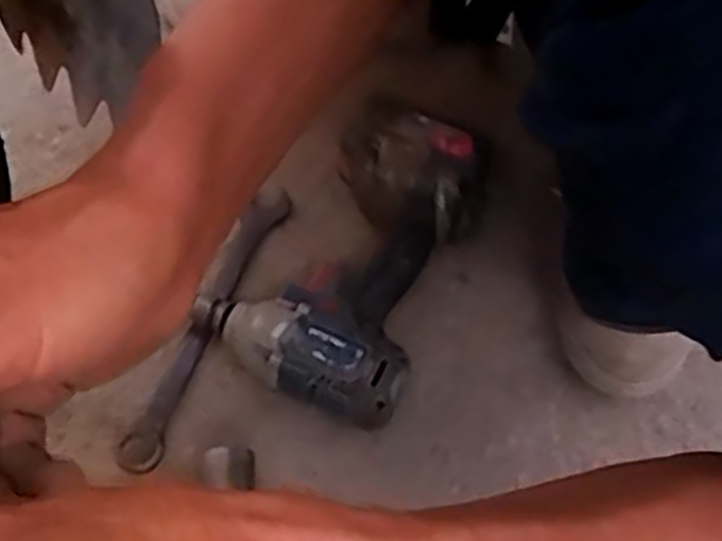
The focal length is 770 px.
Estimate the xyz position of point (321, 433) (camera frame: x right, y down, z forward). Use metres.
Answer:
(-0.028, 0.114, 0.534)

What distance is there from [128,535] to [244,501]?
0.120 ft

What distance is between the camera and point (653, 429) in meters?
0.540

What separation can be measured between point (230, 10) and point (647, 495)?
9.09 inches

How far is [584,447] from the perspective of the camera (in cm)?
52.5

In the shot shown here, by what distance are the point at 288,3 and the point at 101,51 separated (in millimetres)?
80

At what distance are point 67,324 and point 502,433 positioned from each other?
0.385 m

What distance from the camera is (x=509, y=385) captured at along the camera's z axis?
55.9 centimetres

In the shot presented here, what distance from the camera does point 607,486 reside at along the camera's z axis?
273 millimetres

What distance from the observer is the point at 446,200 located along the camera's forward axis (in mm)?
557

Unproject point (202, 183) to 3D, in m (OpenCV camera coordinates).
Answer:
(-0.053, -0.029, 0.258)

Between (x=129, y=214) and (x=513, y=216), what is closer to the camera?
(x=129, y=214)

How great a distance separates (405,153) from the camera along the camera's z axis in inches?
22.20

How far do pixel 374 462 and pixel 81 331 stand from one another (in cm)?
33.8

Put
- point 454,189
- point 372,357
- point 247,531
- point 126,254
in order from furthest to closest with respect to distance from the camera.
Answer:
point 454,189 → point 372,357 → point 126,254 → point 247,531

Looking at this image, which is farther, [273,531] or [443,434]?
[443,434]

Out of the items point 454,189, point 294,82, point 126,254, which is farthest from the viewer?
point 454,189

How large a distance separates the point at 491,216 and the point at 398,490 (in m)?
0.235

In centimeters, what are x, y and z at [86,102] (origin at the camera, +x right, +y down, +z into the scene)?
(-12.2, -7.5, 33.9)

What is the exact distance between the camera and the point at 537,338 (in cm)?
57.6

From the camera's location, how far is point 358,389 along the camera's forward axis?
19.69 inches

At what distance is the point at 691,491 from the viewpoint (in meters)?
0.258

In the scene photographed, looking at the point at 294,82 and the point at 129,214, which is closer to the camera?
the point at 129,214
